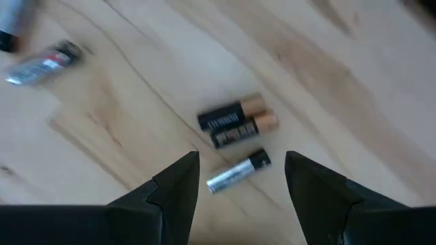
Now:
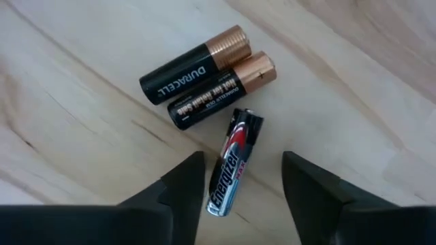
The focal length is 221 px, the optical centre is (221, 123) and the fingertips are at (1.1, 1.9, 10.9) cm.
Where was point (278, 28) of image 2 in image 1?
[284, 97]
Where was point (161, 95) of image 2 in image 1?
[208, 126]
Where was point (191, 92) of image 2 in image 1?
[226, 128]
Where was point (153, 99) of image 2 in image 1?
[203, 128]
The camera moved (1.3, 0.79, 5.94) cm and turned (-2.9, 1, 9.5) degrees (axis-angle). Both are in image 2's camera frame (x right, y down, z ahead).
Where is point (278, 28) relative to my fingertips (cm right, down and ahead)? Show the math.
Match in image 1: (284, 97)
Lens distortion: small
Corrected for the turn = (284, 97) rotated by (2.9, -1, -9.5) degrees = (274, 76)
Shift in y = 76 − 28 = 48 px
Pixels from centre = 76 − 123 = -47 px
Depth = (focal length × move down − pixels from centre × move ahead) ÷ shift = (221 × 0.79 − (-47) × 5.94) ÷ 48 = (174.59 − (-279.18)) ÷ 48 = 453.77 ÷ 48 = 9.5 cm
Right of the camera = (x − centre x) × depth ÷ focal length = (278 − 221) × 9.5 ÷ 221 = 2.5 cm
Down from the camera = (y − centre y) × depth ÷ focal length = (28 − 123) × 9.5 ÷ 221 = -4.1 cm
From the fingertips = (right, down, depth) − fingertips = (2.5, -4.1, 9.5) − (1.1, 1.9, 10.9) = (1.4, -6.0, -1.4) cm
Between the fingers? no
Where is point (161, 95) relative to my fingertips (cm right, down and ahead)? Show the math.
Match in image 1: (208, 126)
Lens distortion: small
Corrected for the turn = (208, 126) rotated by (2.9, -1, -9.5) degrees = (204, 117)
Shift in x = 204 − 161 = 43 px
Pixels from centre = 204 − 221 = -17 px
Depth = (focal length × move right − pixels from centre × move ahead) ÷ shift = (221 × 1.3 − (-17) × 5.94) ÷ 43 = (287.3 − (-100.98)) ÷ 43 = 388.28 ÷ 43 = 9.0 cm
Right of the camera = (x − centre x) × depth ÷ focal length = (161 − 221) × 9.0 ÷ 221 = -2.4 cm
Down from the camera = (y − centre y) × depth ÷ focal length = (95 − 123) × 9.0 ÷ 221 = -1.1 cm
From the fingertips = (right, down, depth) − fingertips = (-2.4, -1.1, 9.0) − (1.1, 1.9, 10.9) = (-3.5, -3.0, -1.9) cm
Between the fingers? no
